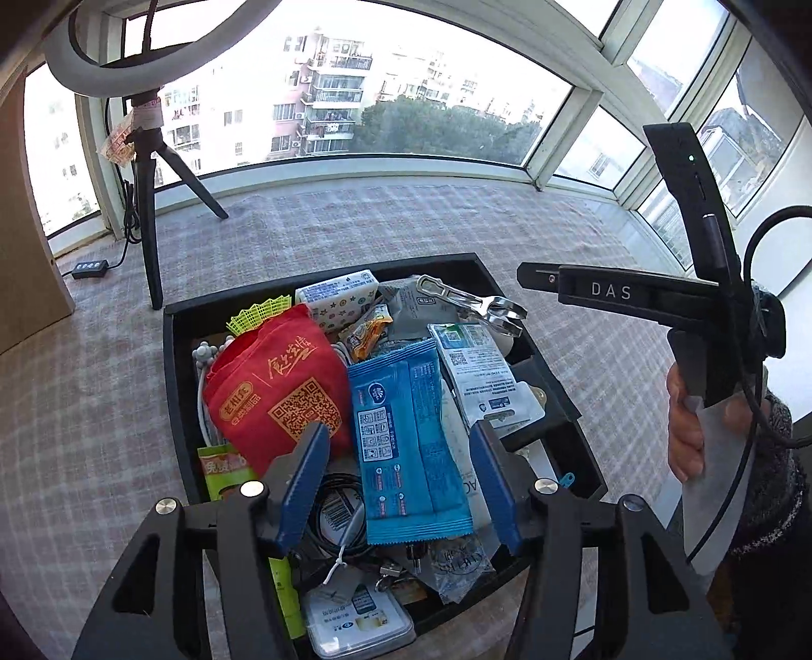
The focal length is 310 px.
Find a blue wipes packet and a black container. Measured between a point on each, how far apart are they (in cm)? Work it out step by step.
Blue wipes packet: pixel (406, 447), depth ~ 18.3 cm
Black container: pixel (175, 366), depth ~ 20.2 cm
Offset in the image plane ~ 18.9 cm
Depth offset = 20.2 - 18.3 = 1.9 cm
Total distance = sqrt(offset in the image plane**2 + depth offset**2) = sqrt(18.9**2 + 1.9**2) = 19.0 cm
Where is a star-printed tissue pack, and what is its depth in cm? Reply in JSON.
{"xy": [338, 297], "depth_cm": 26.4}
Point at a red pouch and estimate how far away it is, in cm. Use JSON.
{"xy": [274, 391], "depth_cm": 17.4}
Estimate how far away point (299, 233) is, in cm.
36.7
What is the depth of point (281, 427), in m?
0.164
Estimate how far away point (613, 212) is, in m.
0.886
